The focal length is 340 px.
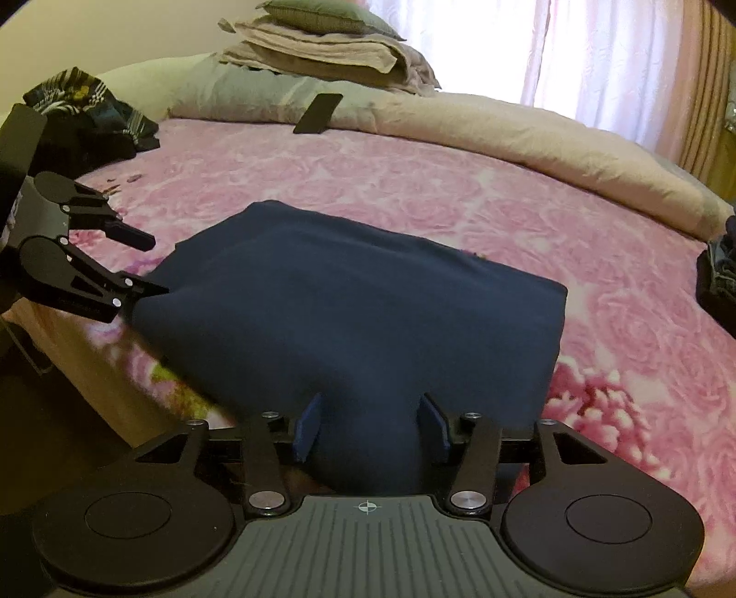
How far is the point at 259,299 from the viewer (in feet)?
0.671

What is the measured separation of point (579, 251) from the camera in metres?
0.363

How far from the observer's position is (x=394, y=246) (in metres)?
0.271

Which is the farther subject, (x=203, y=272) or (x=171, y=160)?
(x=171, y=160)

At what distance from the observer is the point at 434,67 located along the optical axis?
4.546 feet

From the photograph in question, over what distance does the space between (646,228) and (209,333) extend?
2.437 feet

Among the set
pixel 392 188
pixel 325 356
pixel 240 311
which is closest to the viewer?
pixel 325 356

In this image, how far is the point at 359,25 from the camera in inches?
28.78

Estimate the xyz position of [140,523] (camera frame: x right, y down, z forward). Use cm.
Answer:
(-4.0, 3.7, 4.2)

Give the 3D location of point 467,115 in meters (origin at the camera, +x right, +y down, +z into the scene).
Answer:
(0.233, -0.448, 0.638)

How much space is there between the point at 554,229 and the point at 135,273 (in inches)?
20.07

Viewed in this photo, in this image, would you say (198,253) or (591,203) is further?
(591,203)

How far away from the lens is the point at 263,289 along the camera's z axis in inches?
8.39

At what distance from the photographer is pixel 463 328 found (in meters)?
0.171

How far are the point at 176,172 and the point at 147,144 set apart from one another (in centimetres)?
30.6

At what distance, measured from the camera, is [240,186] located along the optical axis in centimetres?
45.4

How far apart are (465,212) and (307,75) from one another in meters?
0.765

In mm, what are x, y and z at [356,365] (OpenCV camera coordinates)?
(-3, 23, 154)

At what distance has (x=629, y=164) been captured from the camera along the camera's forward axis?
1.723ft

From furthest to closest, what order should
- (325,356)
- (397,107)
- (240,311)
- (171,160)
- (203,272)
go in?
1. (397,107)
2. (171,160)
3. (203,272)
4. (240,311)
5. (325,356)

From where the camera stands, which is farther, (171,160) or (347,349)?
(171,160)

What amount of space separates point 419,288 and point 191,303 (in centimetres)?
14.7

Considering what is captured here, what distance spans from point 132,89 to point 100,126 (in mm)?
427
